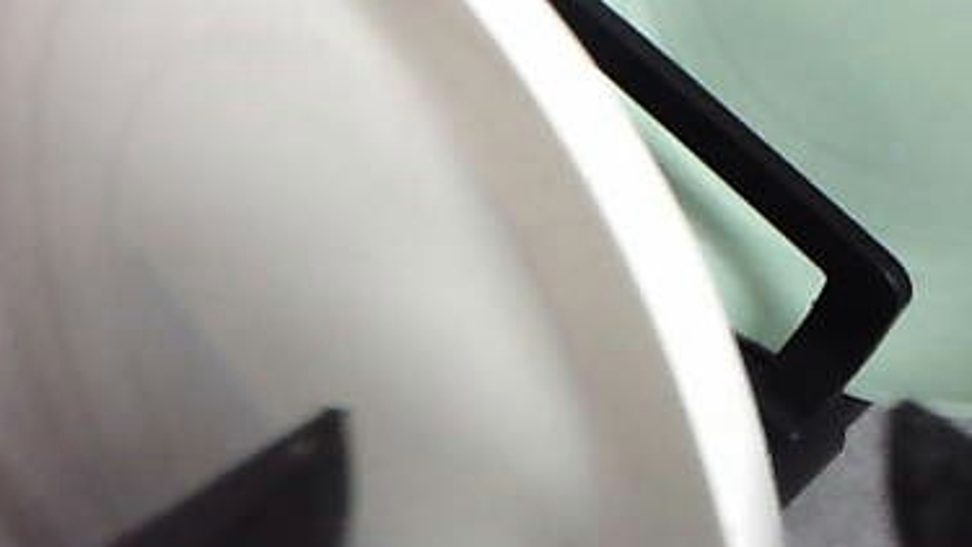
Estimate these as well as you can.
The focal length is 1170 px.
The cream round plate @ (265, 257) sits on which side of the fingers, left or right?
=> left
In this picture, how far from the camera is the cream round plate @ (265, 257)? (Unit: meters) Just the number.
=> 0.189
